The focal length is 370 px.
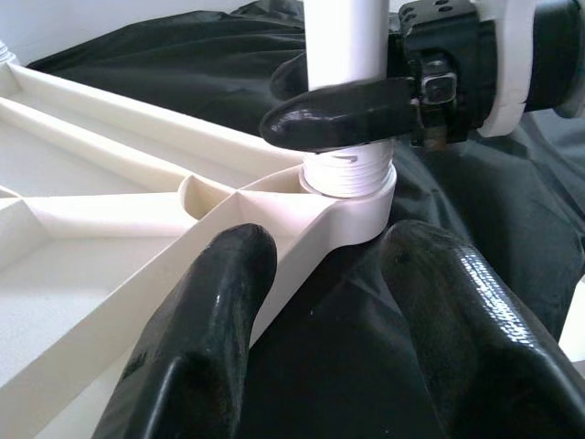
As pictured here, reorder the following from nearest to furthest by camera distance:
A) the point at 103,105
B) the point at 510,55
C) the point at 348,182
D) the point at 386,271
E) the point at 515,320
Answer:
the point at 515,320 → the point at 386,271 → the point at 510,55 → the point at 348,182 → the point at 103,105

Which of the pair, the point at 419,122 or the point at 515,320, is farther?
the point at 419,122

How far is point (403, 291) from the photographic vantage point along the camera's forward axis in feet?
0.284

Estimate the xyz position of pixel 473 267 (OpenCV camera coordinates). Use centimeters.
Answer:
(3.3, 0.9, 6.9)

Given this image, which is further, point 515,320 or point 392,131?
point 392,131

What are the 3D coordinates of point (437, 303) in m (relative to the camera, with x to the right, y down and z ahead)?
(0.027, 0.016, 0.070)

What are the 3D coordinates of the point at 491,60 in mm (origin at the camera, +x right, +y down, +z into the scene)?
(72, -59, 136)

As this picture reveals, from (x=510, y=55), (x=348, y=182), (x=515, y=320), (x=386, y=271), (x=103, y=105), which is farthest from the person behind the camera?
(x=103, y=105)

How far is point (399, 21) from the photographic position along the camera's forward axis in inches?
6.07

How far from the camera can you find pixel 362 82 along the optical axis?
151 mm

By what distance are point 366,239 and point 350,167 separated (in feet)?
0.156

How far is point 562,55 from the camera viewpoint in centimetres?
13.3

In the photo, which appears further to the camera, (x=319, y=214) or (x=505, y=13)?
(x=319, y=214)

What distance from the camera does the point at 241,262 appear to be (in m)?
0.078

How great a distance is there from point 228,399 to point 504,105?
0.143 m

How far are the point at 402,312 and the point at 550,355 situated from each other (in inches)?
1.35

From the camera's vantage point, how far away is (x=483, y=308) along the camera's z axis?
0.201 feet

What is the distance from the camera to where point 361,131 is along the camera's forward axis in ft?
0.499

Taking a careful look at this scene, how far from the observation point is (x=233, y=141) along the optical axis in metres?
0.236

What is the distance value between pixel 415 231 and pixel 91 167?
25.2 centimetres

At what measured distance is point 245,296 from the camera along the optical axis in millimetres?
73

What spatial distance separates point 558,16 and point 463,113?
0.043 metres

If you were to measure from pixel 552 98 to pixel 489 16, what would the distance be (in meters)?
0.040
